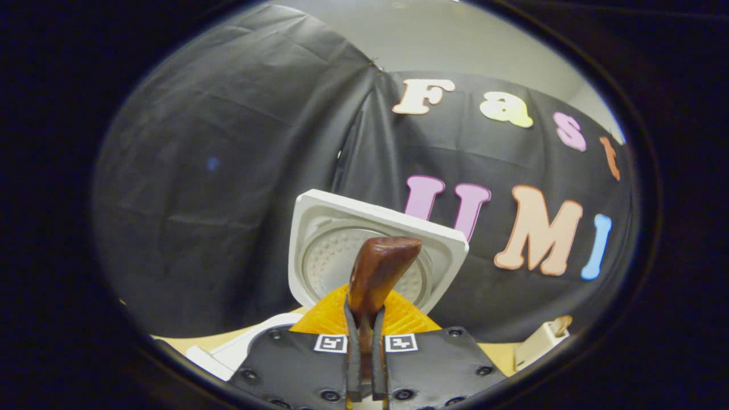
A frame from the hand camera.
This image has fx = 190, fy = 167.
Estimate how far from the lens pixel x=286, y=110 is. Measure in centimetres. Roughly is fine. Write numbers in words.
Fifty-four centimetres
How much distance separates the camera from pixel x=418, y=126, in centimetres? Roughly is fine. Write numbers in words.
Sixty-three centimetres
From the camera, how far is pixel x=386, y=318, in centimetres? Roughly is fine. Write numbers in words.
Nine centimetres
Find the real distance, not the image one, between pixel x=515, y=189 and pixel x=429, y=81. Measure in centimetres. Roughly is fine. Write numbers in words.
Seventy-one centimetres
